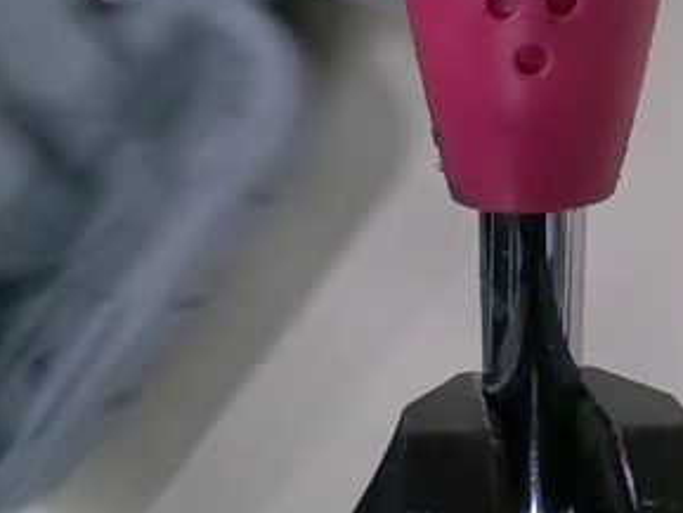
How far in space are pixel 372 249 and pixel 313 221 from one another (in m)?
0.013

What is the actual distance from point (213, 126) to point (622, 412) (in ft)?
0.368

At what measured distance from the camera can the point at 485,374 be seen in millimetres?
92

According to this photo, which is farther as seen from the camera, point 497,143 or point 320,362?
point 320,362

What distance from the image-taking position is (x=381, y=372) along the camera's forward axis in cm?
16.7

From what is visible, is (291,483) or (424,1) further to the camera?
(291,483)

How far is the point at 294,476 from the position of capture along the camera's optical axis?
6.88 inches

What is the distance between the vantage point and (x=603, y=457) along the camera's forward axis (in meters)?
0.076

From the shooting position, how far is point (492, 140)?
8.1cm

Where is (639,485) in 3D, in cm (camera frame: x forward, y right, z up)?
(6.9, 2.3, -1.8)

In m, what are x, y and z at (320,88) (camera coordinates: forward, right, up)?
(0.175, -0.004, 0.031)

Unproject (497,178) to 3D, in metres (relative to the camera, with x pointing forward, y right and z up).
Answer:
(0.082, 0.014, 0.007)

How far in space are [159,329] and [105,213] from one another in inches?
1.06

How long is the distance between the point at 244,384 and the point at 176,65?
62 mm

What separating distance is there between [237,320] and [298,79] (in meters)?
0.047

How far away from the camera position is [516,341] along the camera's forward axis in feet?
0.293

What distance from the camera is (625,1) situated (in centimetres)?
7.5

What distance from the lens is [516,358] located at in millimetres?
90

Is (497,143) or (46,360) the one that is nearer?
(497,143)

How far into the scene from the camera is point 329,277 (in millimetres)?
174

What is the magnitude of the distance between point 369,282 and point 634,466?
0.100 metres
